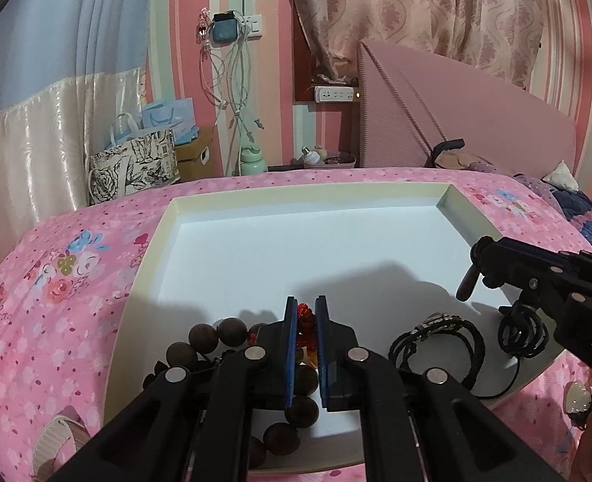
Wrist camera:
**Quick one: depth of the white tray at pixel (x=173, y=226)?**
24.5 centimeters.

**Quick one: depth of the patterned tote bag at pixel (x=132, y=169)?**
50.5 centimeters.

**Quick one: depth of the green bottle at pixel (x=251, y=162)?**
90.0 centimeters.

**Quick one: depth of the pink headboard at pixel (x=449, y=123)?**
84.2 centimeters.

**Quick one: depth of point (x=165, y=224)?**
22.6 centimeters.

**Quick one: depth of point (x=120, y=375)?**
11.3 centimeters.

